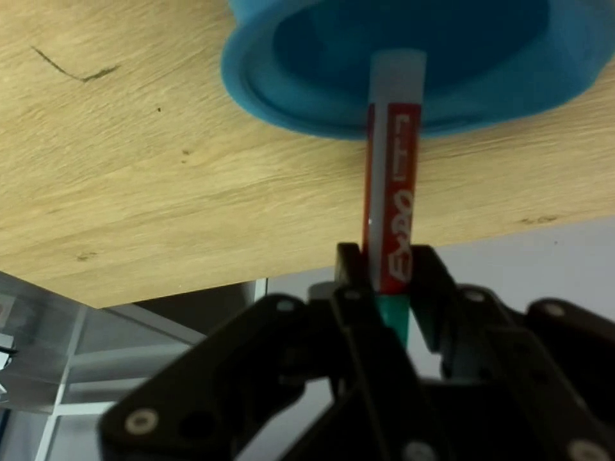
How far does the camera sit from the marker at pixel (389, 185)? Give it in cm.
15.4 centimeters
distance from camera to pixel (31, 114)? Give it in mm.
260 millimeters
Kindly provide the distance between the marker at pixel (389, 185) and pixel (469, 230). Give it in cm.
21.7 centimeters
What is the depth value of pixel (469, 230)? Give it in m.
0.350 meters
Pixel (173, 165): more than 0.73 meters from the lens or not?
no
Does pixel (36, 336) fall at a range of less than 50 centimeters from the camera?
no
